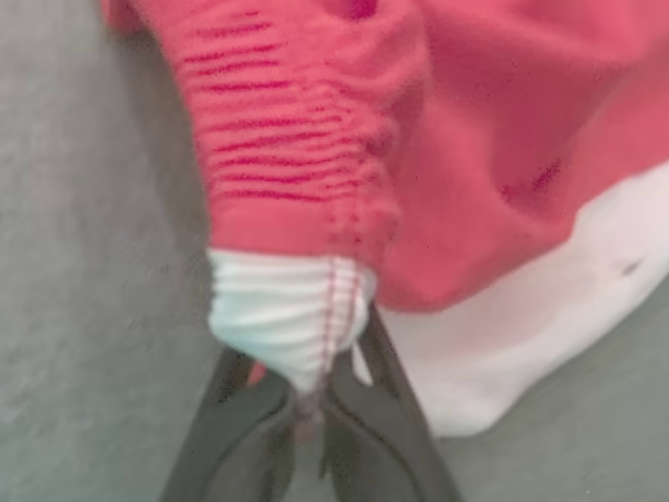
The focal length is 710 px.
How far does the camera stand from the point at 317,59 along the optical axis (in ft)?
0.310

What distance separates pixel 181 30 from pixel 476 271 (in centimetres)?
6.5

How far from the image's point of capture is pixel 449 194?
0.405ft

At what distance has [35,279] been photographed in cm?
11.2

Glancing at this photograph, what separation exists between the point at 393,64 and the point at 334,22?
1.0 cm

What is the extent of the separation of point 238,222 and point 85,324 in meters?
0.042

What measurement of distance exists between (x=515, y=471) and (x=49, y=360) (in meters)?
0.096

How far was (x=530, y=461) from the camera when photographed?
15.2 centimetres

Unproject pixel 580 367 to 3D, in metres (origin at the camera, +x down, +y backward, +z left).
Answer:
(0.028, -0.169, -0.058)

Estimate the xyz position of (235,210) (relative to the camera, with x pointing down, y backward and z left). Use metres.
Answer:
(-0.005, -0.088, 0.012)

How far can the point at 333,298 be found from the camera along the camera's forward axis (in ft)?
0.283

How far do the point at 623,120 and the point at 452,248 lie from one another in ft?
0.344

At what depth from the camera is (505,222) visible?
12.7 cm

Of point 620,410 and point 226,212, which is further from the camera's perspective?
point 620,410

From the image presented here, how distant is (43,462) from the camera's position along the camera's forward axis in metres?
0.104

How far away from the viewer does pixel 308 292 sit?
86 mm

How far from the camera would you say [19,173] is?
0.117 metres

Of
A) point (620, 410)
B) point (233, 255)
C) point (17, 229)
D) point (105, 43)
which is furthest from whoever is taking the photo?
point (620, 410)

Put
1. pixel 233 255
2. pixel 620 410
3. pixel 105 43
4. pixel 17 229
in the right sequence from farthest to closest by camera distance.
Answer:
pixel 620 410 > pixel 105 43 > pixel 17 229 > pixel 233 255

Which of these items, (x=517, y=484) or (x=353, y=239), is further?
(x=517, y=484)

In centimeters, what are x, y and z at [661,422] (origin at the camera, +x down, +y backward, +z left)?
(4.2, -17.7, -8.1)

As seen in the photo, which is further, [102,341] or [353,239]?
[102,341]

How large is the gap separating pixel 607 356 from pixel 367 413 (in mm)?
117
